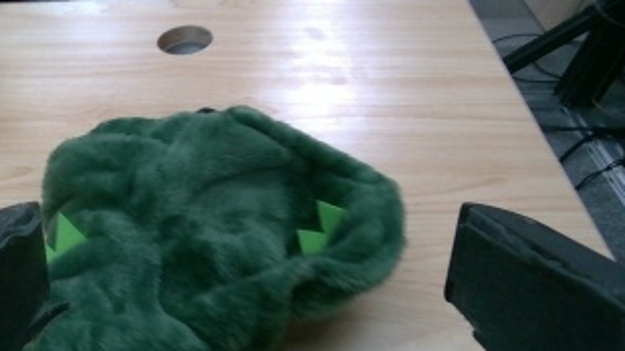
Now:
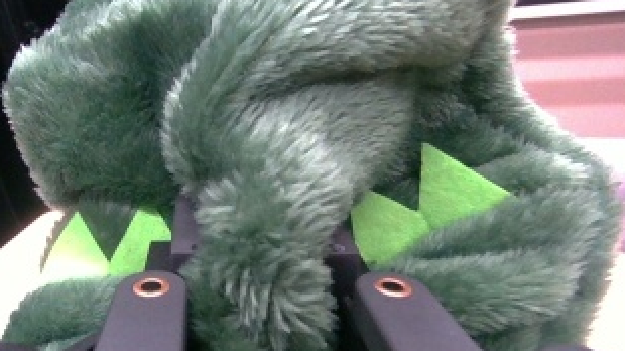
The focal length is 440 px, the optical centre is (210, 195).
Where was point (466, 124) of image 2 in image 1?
moved
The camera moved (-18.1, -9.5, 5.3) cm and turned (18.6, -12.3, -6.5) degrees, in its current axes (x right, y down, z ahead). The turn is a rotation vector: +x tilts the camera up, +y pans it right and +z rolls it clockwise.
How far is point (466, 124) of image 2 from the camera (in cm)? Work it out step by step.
Same point in image 1: it moved, so can't triangulate
Depth by eye ≈ 9.7 cm
